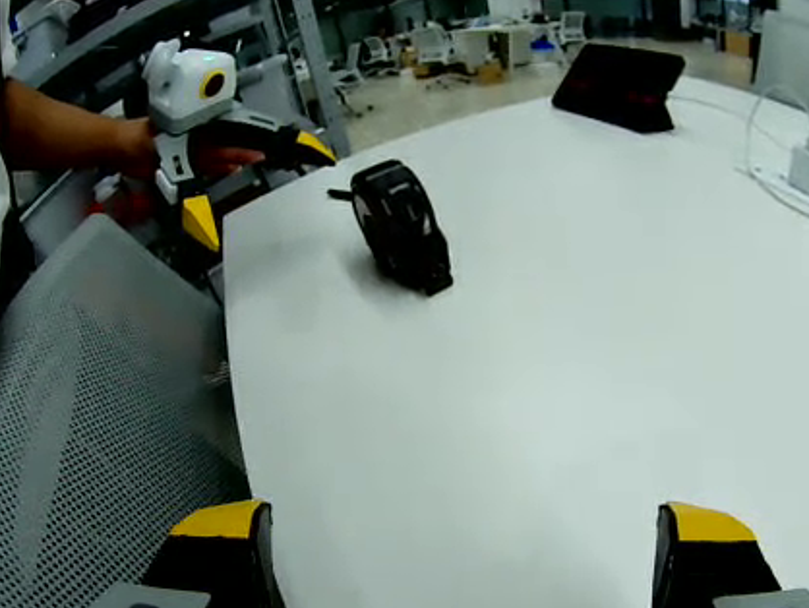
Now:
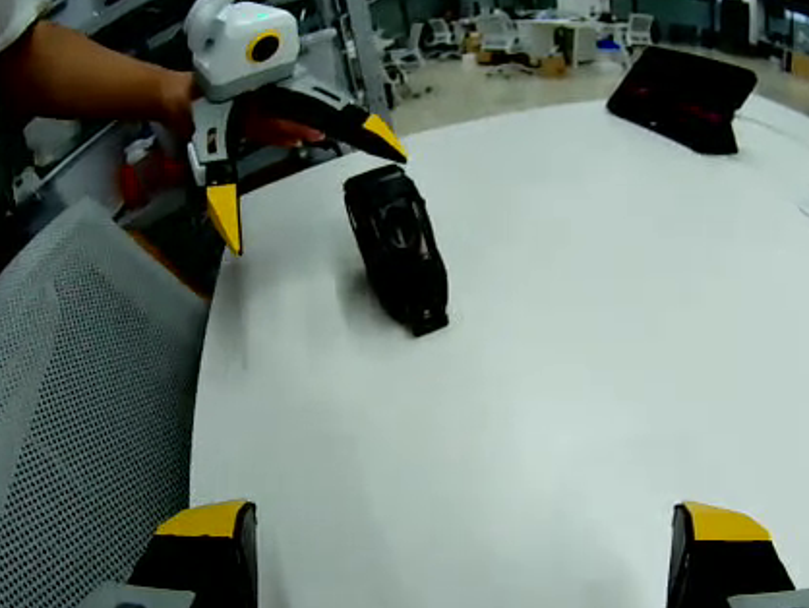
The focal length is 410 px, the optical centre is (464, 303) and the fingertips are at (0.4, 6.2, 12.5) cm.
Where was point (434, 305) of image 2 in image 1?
[440, 269]
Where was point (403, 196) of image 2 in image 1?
[407, 181]
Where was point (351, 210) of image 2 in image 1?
[359, 197]
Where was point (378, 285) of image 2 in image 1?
[386, 261]
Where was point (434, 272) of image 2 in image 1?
[437, 243]
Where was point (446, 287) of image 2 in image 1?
[447, 256]
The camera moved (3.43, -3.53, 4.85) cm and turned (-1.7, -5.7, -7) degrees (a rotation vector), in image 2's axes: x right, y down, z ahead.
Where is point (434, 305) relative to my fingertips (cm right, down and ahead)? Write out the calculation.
Same point in image 1: (440, 269)
Lens distortion: small
With the camera's turn undone = (440, 269) rotated by (1.7, 5.7, 7) degrees = (486, 257)
Disparity in x = 486 - 434 = 52 px
Pixels from centre = 486 - 464 = 22 px
Depth = (focal length * move right - pixels from centre * move ahead) / disparity = (410 * 3.43 - 22 * 4.85) / 52 = (1406.3 - 106.7) / 52 = 1299.6 / 52 = 25.0 cm
Right of the camera = (x - centre x) * depth / focal length = (434 - 464) * 25.0 / 410 = -1.8 cm
Down from the camera = (y - centre y) * depth / focal length = (305 - 303) * 25.0 / 410 = 0.1 cm
From the fingertips = (right, down, depth) - fingertips = (-1.8, 0.1, 25.0) - (0.4, 6.2, 12.5) = (-2.2, -6.1, 12.5) cm
Would closing now pinch that exact spot? no
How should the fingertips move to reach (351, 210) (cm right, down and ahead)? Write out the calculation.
Same point in image 1: (359, 197)
Lens distortion: small
With the camera's turn undone = (359, 197) rotated by (1.7, 5.7, 7) degrees = (415, 177)
Disparity in x = 415 - 351 = 64 px
Pixels from centre = 415 - 464 = -49 px
Depth = (focal length * move right - pixels from centre * move ahead) / disparity = (410 * 3.43 - (-49) * 4.85) / 64 = (1406.3 - (-237.65)) / 64 = 1643.95 / 64 = 25.7 cm
Right of the camera: about -7.5 cm
Down from the camera: about -6.1 cm
From the fingertips = (right, down, depth) - fingertips = (-7.5, -6.1, 25.7) - (0.4, 6.2, 12.5) = (-7.9, -12.3, 13.2) cm
Would closing now pinch that exact spot? no
